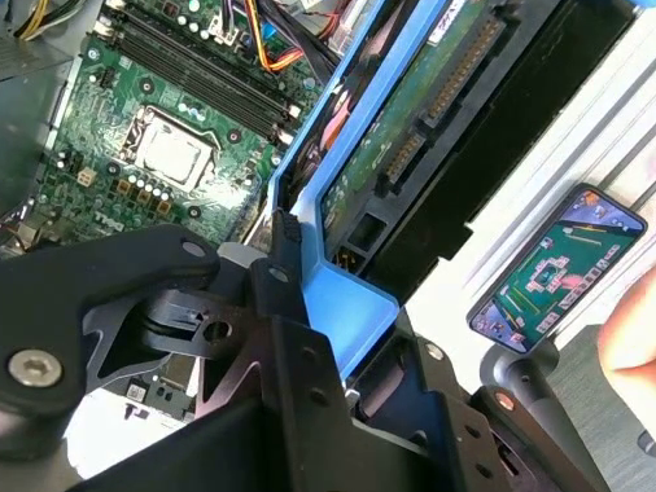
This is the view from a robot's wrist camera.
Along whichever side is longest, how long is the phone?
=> 16.3 centimetres
